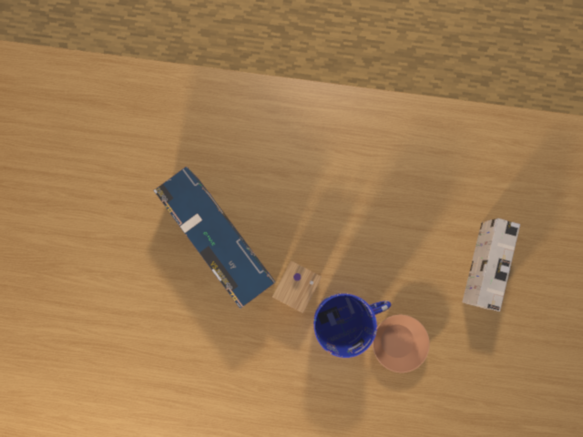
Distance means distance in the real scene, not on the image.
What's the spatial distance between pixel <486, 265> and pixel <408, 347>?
20.4 cm
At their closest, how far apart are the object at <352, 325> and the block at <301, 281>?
1.7 cm
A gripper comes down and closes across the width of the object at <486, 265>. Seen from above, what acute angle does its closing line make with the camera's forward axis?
75 deg
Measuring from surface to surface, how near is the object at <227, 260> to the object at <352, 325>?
8.3 cm
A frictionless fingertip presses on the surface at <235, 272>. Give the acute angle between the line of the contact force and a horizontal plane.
90 deg
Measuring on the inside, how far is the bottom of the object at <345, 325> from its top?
12.5 cm
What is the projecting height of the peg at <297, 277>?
1.4 cm
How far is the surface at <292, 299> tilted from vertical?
90 deg
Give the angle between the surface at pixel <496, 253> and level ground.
0 deg
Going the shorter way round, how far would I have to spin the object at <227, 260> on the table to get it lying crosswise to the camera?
53 deg
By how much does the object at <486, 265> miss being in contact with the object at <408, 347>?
8.8 cm
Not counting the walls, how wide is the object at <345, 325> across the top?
9.6 cm
